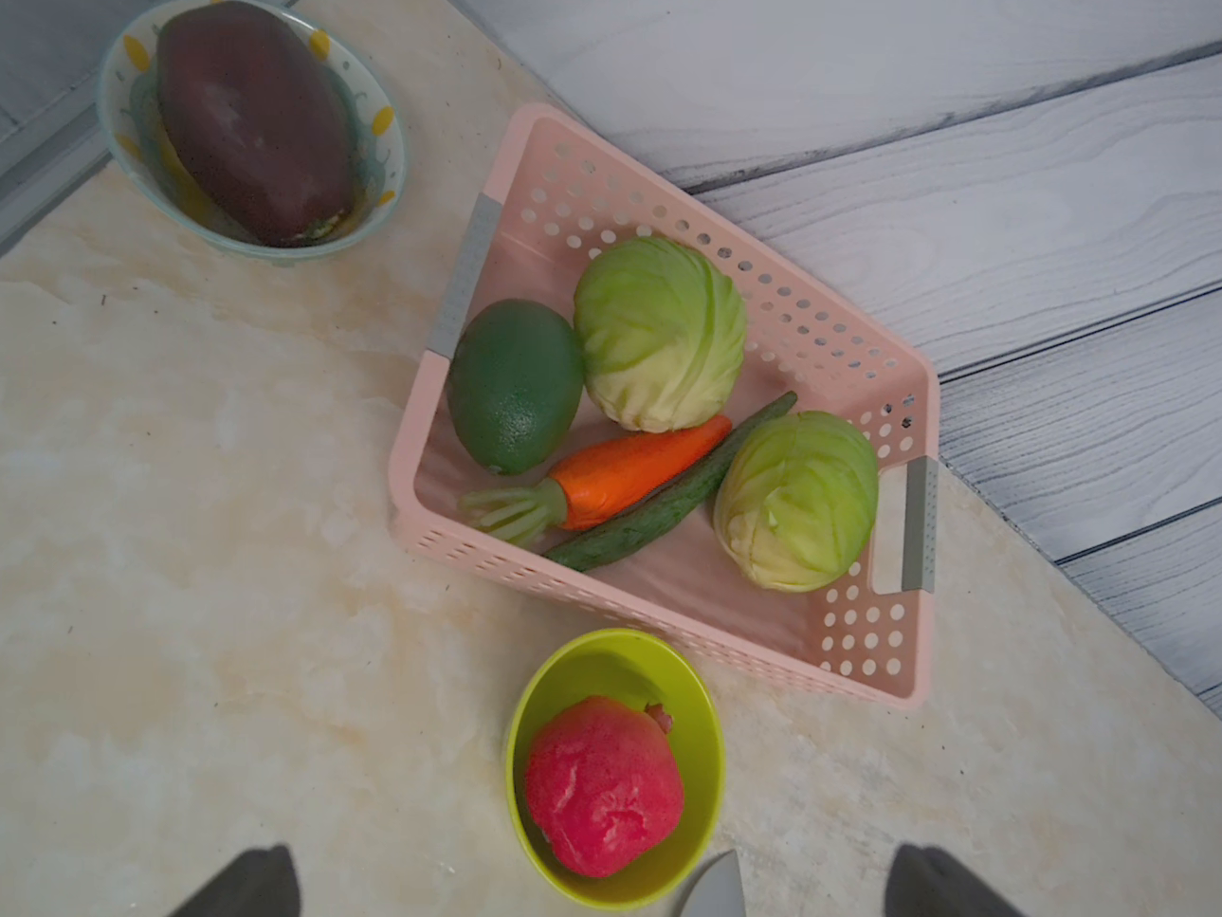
> What's the actual width across the red pomegranate at (x=605, y=789)? Reply in plain English.
62 mm
> depth of the red pomegranate at (x=605, y=789)
Reply in plain English.
Its depth is about 257 mm.
> Is the patterned bowl at (x=131, y=74) farther from the camera than the basket at (x=567, y=196), or is it the other way around? Reply in plain English.
The basket lies farther out.
> Find the distance between the patterned bowl at (x=131, y=74) and the red pomegranate at (x=605, y=789). Reply in plain English.
I get 335 mm.
